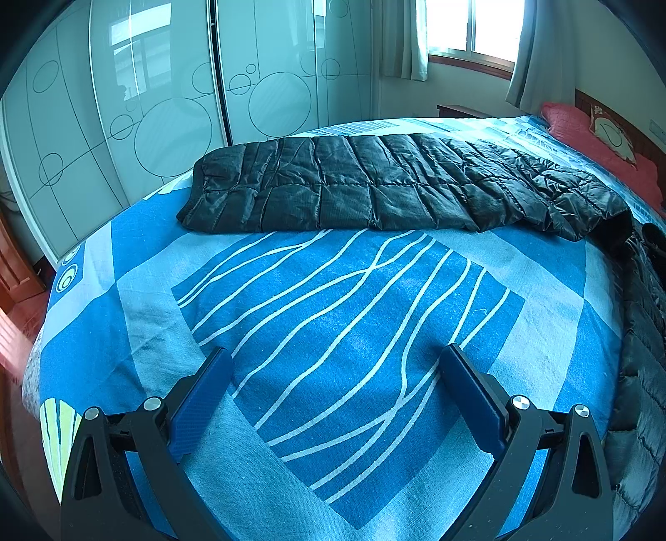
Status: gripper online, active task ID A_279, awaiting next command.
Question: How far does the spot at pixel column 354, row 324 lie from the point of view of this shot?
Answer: 11.6 cm

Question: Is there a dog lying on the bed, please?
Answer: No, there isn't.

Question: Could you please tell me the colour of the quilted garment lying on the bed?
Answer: Black

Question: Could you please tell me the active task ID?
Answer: A_279

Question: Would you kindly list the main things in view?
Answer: Bed, quilted garment, wardrobe, pillow, curtains, window, gripper jaws

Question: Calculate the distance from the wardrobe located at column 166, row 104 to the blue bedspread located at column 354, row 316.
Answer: 162.3 cm

